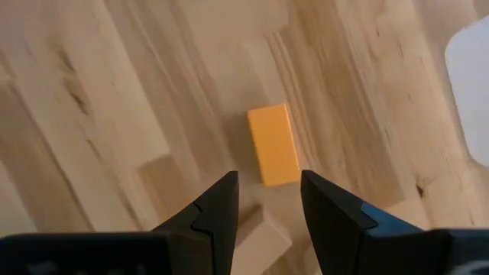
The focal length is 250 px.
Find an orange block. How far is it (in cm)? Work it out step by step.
Location: (269, 118)
Endpoints: (266, 107), (282, 184)
Span in the image = √((282 − 266)² + (184 − 107)²) = 79 px
Real span ≈ 6.0 cm
Distance = focal length × real span / span in the image = 250 × 6.0 / 79 = 19.0 cm
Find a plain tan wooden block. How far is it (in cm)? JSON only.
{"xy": [263, 241], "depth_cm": 18.2}
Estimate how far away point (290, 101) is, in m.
0.201
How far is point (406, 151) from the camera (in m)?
0.206
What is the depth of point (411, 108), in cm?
20.3
